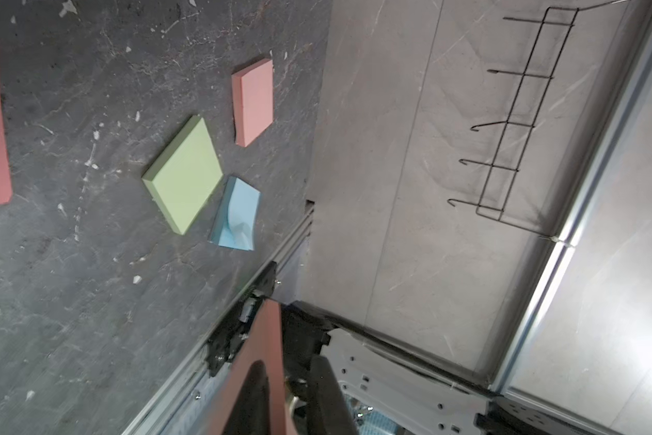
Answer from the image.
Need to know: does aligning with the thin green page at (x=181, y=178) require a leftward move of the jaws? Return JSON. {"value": true}
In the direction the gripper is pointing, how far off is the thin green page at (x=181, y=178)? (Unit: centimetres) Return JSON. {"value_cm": 21.7}
